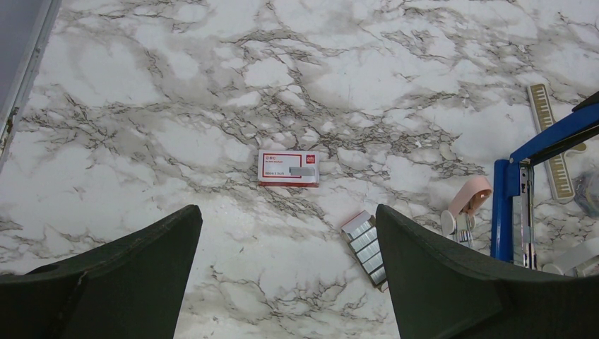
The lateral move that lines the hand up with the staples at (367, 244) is 8.0 centimetres to the right.
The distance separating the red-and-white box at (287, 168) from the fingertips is 19.0 centimetres.
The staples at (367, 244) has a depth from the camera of 33.9 centimetres.
